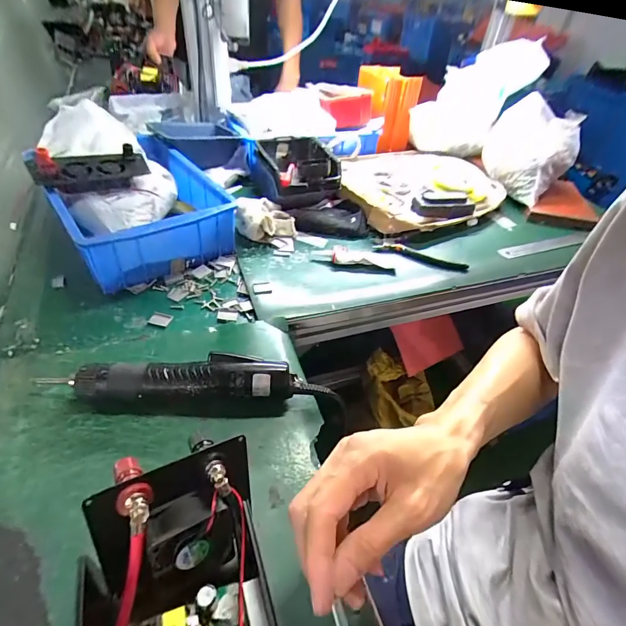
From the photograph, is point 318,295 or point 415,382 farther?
point 415,382

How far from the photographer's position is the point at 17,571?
25.6cm

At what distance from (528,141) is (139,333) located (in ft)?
2.685

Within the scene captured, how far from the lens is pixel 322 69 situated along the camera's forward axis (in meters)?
1.833

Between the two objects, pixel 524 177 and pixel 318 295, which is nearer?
pixel 318 295

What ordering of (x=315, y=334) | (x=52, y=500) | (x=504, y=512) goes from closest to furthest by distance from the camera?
(x=52, y=500) < (x=504, y=512) < (x=315, y=334)

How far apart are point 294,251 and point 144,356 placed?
26.4 cm

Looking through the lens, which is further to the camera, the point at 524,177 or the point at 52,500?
the point at 524,177

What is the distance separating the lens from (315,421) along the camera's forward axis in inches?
14.56

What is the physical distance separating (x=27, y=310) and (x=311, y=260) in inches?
13.93

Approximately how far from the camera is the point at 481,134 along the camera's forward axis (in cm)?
76.7

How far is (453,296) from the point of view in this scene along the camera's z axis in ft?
1.772

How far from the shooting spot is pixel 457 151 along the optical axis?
779 mm

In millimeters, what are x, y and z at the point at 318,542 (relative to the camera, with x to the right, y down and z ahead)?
(3, 124, 202)

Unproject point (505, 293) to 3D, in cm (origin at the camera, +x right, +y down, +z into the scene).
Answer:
(30.2, -3.1, 58.8)

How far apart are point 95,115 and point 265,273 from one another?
0.332 m

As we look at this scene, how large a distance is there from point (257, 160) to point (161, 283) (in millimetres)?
290

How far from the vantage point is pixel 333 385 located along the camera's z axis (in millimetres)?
1148

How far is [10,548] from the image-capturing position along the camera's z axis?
265 millimetres

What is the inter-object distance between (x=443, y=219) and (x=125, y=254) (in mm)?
479

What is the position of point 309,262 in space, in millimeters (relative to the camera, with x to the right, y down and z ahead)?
(-6, -74, 550)

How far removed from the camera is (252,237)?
0.565 meters

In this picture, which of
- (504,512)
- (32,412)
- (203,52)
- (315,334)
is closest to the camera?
(32,412)
